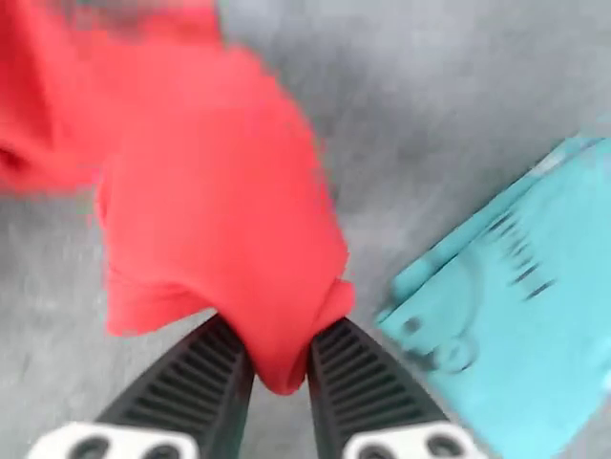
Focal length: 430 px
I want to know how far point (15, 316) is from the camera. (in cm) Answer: That's 26.6 cm.
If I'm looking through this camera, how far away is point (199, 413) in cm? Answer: That's 8.4 cm.
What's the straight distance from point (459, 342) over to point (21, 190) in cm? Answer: It comes to 28.0 cm.
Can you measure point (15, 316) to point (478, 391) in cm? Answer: Estimated: 29.2 cm.
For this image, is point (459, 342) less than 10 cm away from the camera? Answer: No.
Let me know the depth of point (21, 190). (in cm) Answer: It's roughly 25.7 cm from the lens.
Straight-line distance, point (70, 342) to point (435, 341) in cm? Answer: It comes to 22.7 cm.
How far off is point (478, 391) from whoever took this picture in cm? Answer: It's roughly 27.4 cm from the lens.
